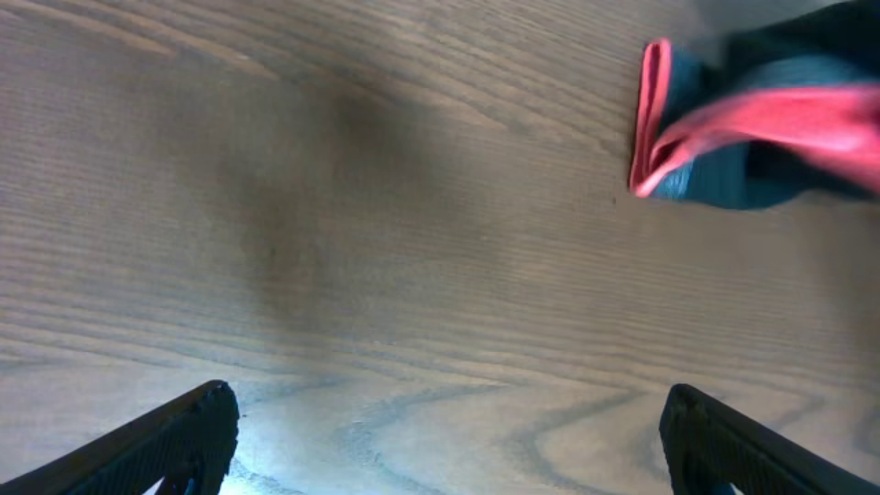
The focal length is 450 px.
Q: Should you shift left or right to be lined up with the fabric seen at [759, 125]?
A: right
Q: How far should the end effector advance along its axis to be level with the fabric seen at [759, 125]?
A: about 24.1 centimeters
